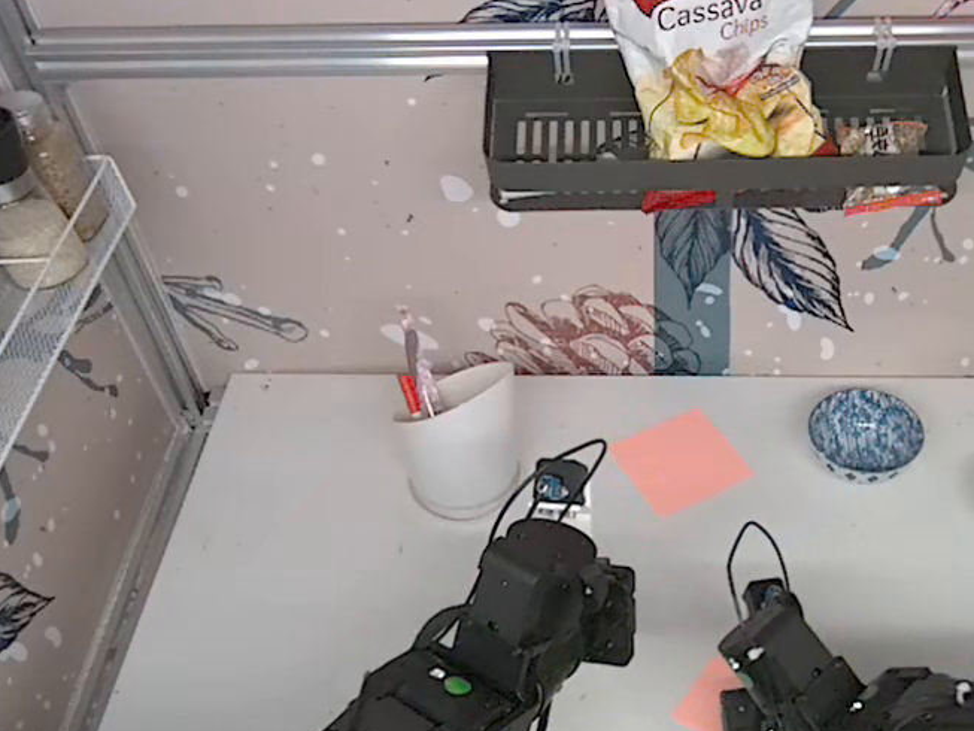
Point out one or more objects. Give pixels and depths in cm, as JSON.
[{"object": "black lid spice jar", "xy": [35, 242], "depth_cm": 84.9}]
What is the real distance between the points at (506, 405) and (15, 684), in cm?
49.9
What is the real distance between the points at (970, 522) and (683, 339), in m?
0.379
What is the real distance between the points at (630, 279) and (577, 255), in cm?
6.5
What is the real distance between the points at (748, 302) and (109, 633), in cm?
75.7
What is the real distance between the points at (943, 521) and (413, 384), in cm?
56.0
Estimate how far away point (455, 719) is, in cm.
60.0
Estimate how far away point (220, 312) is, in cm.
120.1
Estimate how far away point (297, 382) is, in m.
1.254
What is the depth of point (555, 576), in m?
0.639
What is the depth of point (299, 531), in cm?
110.9
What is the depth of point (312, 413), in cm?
123.3
